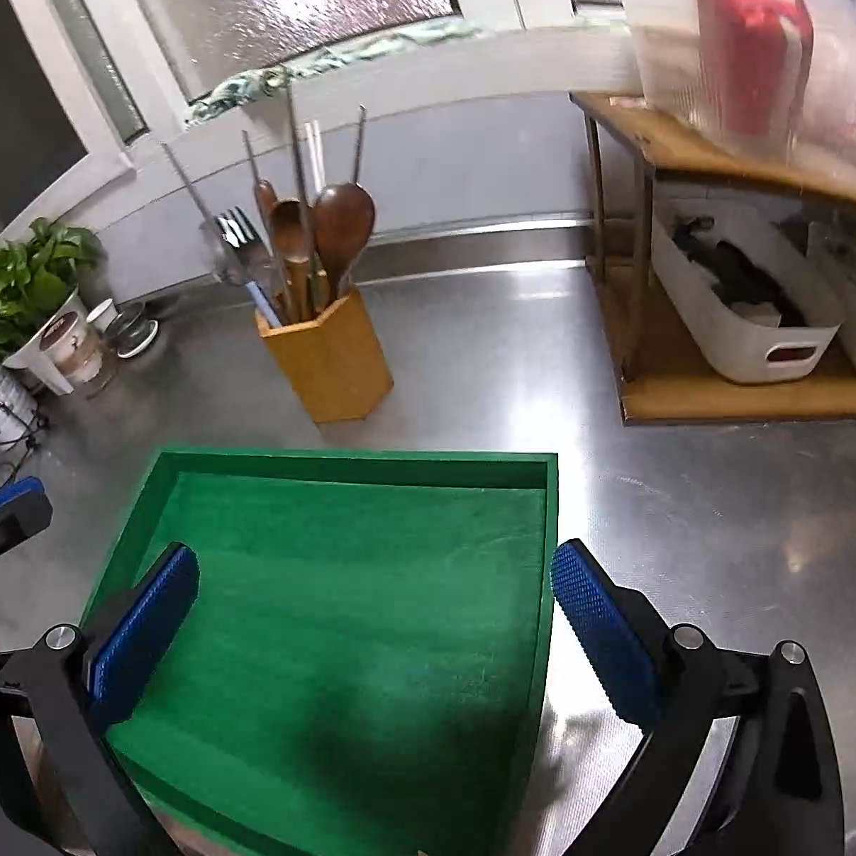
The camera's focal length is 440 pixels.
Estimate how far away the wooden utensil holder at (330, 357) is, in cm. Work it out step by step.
Actual size ≈ 7.8 cm
Edges: (284, 374), (378, 340)
Apparent size = sqrt((378 - 284)^2 + (374 - 340)^2) = 100 px
Depth = focal length * actual size / apparent size = 440 * 7.8 / 100 = 34.3 cm
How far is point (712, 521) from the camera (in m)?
0.214
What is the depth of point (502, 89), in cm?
30.5
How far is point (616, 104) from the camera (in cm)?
22.6
